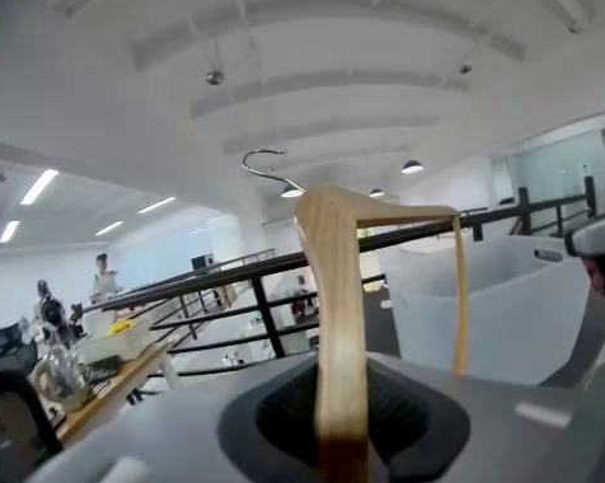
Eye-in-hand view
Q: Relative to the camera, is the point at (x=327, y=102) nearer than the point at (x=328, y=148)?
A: Yes.
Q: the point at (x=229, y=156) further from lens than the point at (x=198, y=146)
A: Yes.
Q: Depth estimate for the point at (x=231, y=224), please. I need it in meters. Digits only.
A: 5.32
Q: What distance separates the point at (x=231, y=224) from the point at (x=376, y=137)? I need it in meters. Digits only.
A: 4.66
